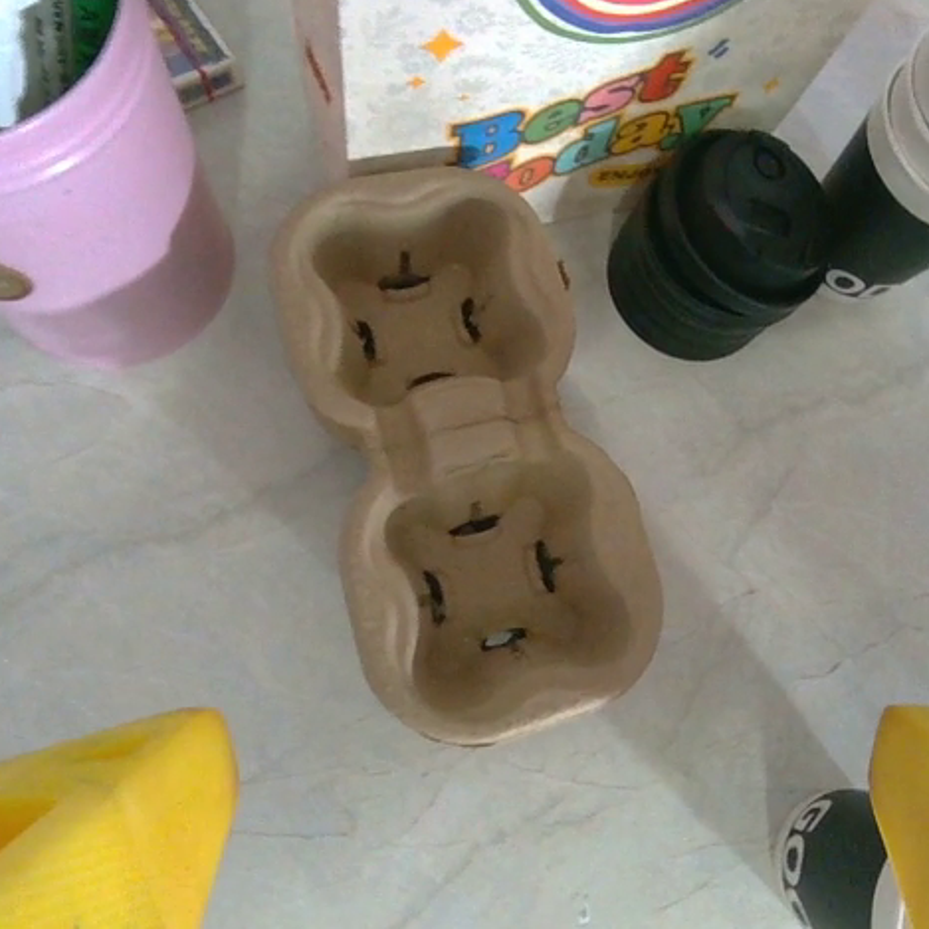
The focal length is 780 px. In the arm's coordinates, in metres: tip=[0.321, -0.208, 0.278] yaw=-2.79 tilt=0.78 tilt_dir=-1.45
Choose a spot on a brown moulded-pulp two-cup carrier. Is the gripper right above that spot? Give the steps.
Brown moulded-pulp two-cup carrier: pixel (502, 573)
Going straight down, the gripper lands at: (431, 715)
Gap right in the picture: about 0.030 m
Gap up in the picture: about 0.054 m
Picture right, in the arm's axes = (cos(yaw), sin(yaw)) = (cos(-2.79), sin(-2.79)) = (-0.939, -0.344)
Picture up, in the arm's axes = (-sin(yaw), cos(yaw)) = (0.344, -0.939)
Move = gap right * picture right + gap up * picture up = 0.030 * (-0.939, -0.344) + 0.054 * (0.344, -0.939) = (-0.010, -0.061) m
New position = tip + move = (0.321, -0.208) + (-0.010, -0.061) = (0.311, -0.269) m
Distance to move = sqrt((-0.010)^2 + (-0.061)^2) = 0.062 m
Lined up (within 0.02 m)? 0.062 >= 0.02, so no
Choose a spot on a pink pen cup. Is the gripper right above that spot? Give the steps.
Pink pen cup: pixel (74, 216)
Going straight down, the gripper lands at: (431, 715)
Gap right in the picture: about -0.121 m
Gap up in the picture: about 0.151 m
Picture right, in the arm's axes = (cos(yaw), sin(yaw)) = (cos(-2.79), sin(-2.79)) = (-0.939, -0.344)
Picture up, in the arm's axes = (-sin(yaw), cos(yaw)) = (0.344, -0.939)
Move = gap right * picture right + gap up * picture up = -0.121 * (-0.939, -0.344) + 0.151 * (0.344, -0.939) = (0.166, -0.100) m
New position = tip + move = (0.321, -0.208) + (0.166, -0.100) = (0.487, -0.308) m
Distance to move = sqrt(0.166^2 + (-0.100)^2) = 0.194 m
Lined up (within 0.02 m)? 0.194 >= 0.02, so no
